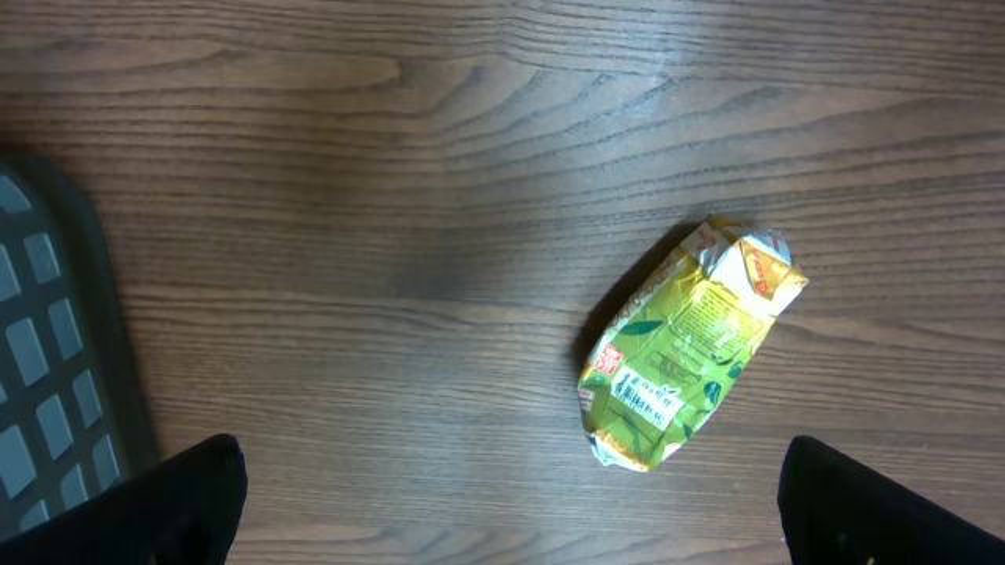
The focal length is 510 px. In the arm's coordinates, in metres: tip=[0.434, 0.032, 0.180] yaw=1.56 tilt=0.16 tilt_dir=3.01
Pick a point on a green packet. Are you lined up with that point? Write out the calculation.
Green packet: pixel (671, 353)
Where the gripper would land: (497, 243)
Error right in the image: about 0.084 m
Error up in the image: about -0.045 m
Image right, in the arm's axes = (cos(yaw), sin(yaw)) = (cos(1.56), sin(1.56)) = (0.011, 1.000)
Image up, in the arm's axes = (-sin(yaw), cos(yaw)) = (-1.000, 0.011)
Move = error right * image right + error up * image up = 0.084 * (0.011, 1.000) + (-0.045) * (-1.000, 0.011) = (0.046, 0.084) m
Goal = tip + move = (0.434, 0.032) + (0.046, 0.084) = (0.480, 0.116) m
Length of the move = sqrt(0.046^2 + 0.084^2) = 0.096 m
Lined up (within 0.02 m)? 0.096 >= 0.02, so no
